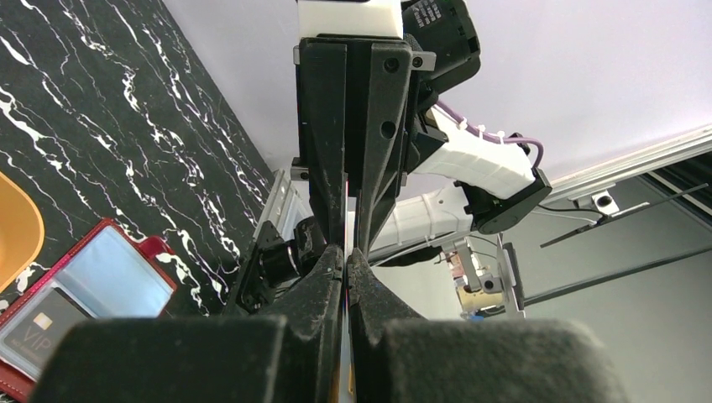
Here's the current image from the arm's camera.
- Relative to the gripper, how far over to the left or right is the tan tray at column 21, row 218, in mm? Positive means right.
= -228
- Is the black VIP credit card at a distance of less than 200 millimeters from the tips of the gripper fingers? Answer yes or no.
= No.
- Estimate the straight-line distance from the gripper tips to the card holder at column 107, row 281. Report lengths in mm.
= 275
